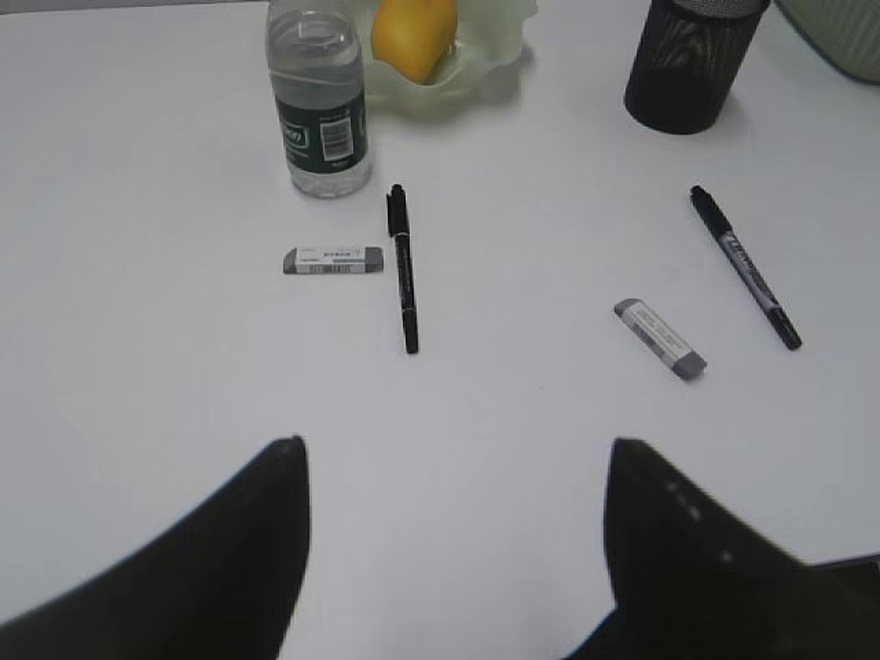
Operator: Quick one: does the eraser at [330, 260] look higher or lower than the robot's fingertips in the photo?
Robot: The eraser at [330, 260] is higher in the photo.
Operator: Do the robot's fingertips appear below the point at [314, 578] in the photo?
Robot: No.
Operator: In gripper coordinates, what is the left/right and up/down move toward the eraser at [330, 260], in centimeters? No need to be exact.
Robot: It's 8 centimeters to the left and 5 centimeters down.
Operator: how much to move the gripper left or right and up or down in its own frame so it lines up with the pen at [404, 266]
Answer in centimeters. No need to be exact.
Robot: To center the pen at [404, 266] on the tool axis, the gripper moves 3 centimeters to the left and 6 centimeters down.
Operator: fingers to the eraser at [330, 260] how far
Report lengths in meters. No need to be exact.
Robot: About 0.34 meters.
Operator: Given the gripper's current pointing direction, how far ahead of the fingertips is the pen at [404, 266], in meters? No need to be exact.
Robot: I'd say 0.32 meters.
